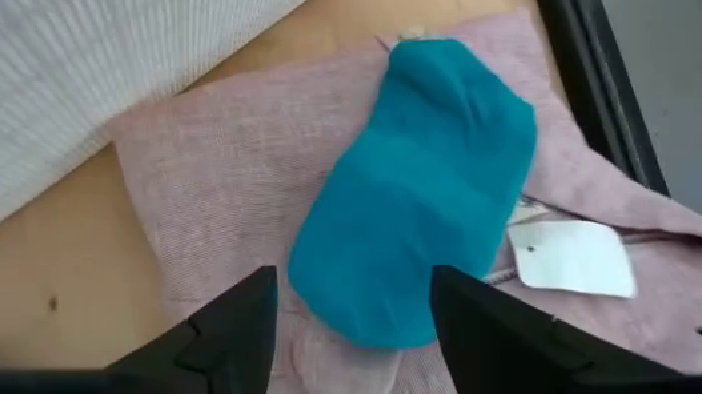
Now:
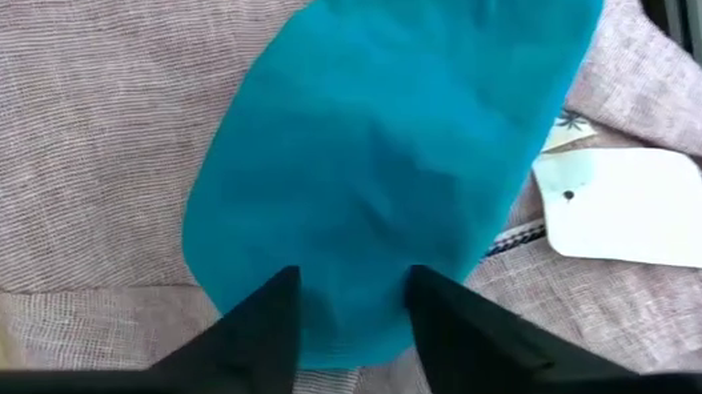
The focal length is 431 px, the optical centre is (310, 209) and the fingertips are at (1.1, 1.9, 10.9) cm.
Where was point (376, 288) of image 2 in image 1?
[414, 301]
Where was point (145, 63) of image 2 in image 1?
[262, 168]
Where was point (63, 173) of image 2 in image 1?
[217, 231]
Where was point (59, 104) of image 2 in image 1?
[215, 192]
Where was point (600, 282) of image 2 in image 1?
[558, 305]
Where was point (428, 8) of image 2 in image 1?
[434, 132]
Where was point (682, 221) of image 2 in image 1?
[609, 267]
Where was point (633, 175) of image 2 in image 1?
[574, 237]
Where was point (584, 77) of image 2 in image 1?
[536, 176]
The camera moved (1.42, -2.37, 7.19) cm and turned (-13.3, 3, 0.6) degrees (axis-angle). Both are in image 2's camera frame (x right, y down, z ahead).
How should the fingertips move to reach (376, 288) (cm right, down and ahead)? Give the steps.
Same point in image 1: (414, 301)
Lens distortion: small
With the camera's turn undone = (414, 301) rotated by (13.3, -3, -0.6) degrees = (389, 198)
Parallax in y = 198 - 288 = -90 px
Pixels from centre = 198 - 209 = -11 px
Depth = (focal length * move down - pixels from centre * move ahead) / parallax = (431 * (-2.37) - (-11) * 7.19) / (-90) = (-1021.47 - (-79.09)) / (-90) = -942.38 / (-90) = 10.5 cm
Right of the camera = (x - centre x) * depth / focal length = (376 - 310) * 10.5 / 431 = 1.6 cm
Down from the camera = (y - centre y) * depth / focal length = (288 - 209) * 10.5 / 431 = 1.9 cm
From the fingertips = (right, down, depth) - fingertips = (1.6, 1.9, 10.5) - (1.1, 1.9, 10.9) = (0.5, 0.0, -0.4) cm
Between the fingers? yes
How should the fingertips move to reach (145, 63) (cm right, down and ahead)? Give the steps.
Same point in image 1: (262, 168)
Lens distortion: small
With the camera's turn undone = (262, 168) rotated by (13.3, -3, -0.6) degrees = (235, 63)
Parallax in x = 235 - 145 = 90 px
Pixels from centre = 235 - 310 = -75 px
Depth = (focal length * move right - pixels from centre * move ahead) / parallax = (431 * 1.42 - (-75) * 7.19) / 90 = (612.02 - (-539.25)) / 90 = 1151.27 / 90 = 12.8 cm
Right of the camera = (x - centre x) * depth / focal length = (145 - 310) * 12.8 / 431 = -4.9 cm
Down from the camera = (y - centre y) * depth / focal length = (63 - 209) * 12.8 / 431 = -4.3 cm
From the fingertips = (right, down, depth) - fingertips = (-4.9, -4.3, 12.8) - (1.1, 1.9, 10.9) = (-6.0, -6.2, 1.9) cm
Between the fingers? no
